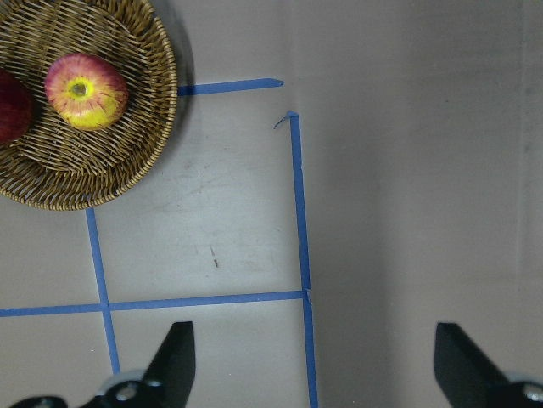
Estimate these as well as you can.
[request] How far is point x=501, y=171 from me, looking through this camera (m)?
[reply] Close to 0.425 metres.
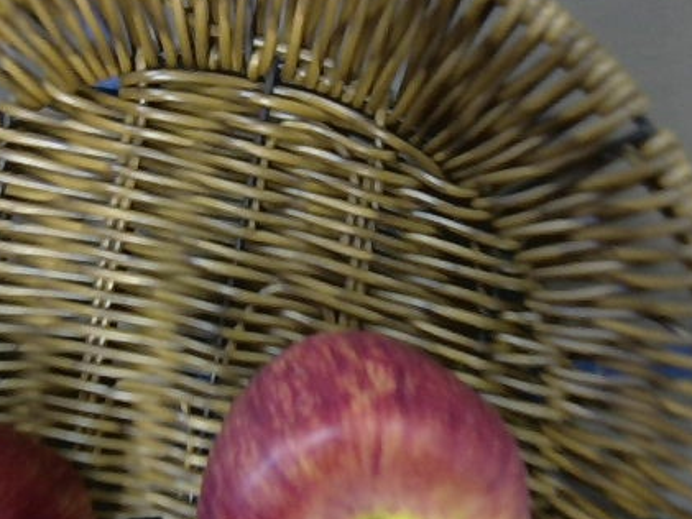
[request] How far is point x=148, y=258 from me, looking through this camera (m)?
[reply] Close to 0.221 metres.
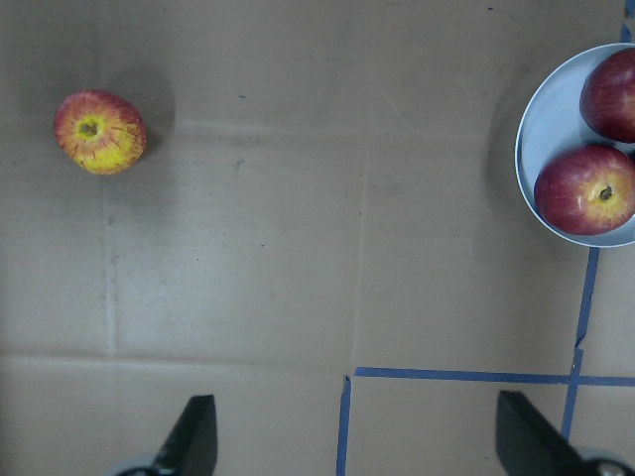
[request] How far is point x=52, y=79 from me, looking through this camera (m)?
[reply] Close to 0.426 metres.
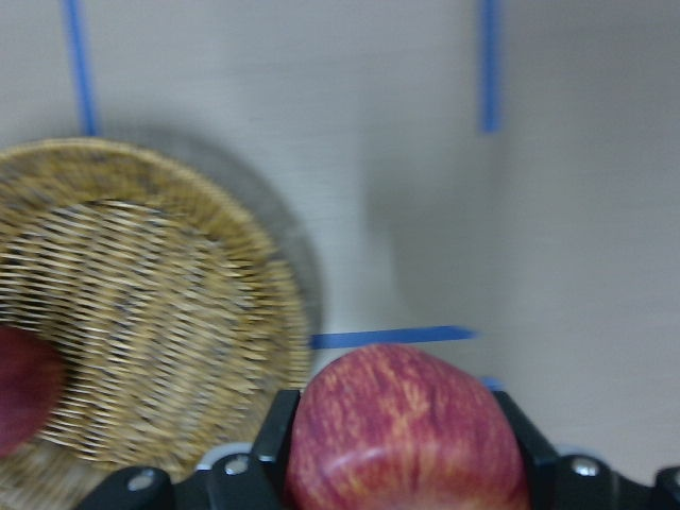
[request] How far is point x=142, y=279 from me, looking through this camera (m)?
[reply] Close to 0.324 metres.
